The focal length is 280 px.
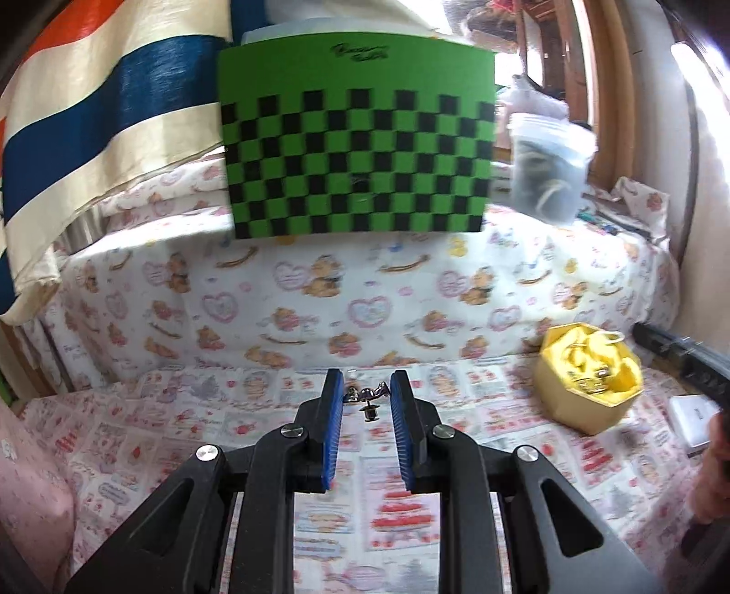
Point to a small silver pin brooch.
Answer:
(367, 395)

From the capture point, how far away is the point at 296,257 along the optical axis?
203 mm

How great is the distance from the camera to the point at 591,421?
6.57 inches

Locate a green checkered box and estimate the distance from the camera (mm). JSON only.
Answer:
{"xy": [355, 150], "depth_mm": 145}

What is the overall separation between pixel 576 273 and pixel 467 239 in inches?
5.40

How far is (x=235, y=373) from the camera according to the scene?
0.252 m

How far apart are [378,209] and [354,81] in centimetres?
8.3

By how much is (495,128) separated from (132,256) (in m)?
0.306

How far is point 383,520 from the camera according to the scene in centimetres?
14.1

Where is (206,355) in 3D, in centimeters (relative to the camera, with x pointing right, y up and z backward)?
(-15.9, -5.1, -25.0)

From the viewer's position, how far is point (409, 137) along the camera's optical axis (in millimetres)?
142

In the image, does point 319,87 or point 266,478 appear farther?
point 319,87

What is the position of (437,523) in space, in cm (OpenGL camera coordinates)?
(4.8, -14.1, -13.7)

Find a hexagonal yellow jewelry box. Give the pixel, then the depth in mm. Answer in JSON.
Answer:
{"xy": [587, 379], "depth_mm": 205}

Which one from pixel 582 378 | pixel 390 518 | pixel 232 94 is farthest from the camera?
pixel 582 378

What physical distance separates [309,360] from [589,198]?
43.4cm

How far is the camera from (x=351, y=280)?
22.0cm

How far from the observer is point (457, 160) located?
5.93 inches

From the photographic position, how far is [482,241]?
0.678 feet

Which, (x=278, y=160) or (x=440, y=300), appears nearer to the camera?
(x=278, y=160)
